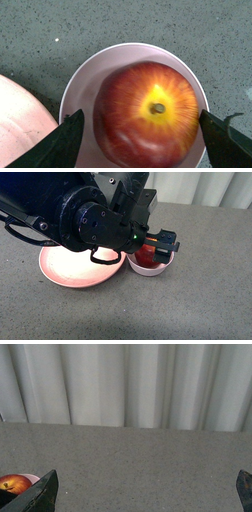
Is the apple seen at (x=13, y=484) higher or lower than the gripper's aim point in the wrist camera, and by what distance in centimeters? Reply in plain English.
Target offset 23.0 cm down.

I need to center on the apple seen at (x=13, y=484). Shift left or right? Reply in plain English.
left

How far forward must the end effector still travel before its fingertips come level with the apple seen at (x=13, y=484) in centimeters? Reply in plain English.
Approximately 22.3 cm.

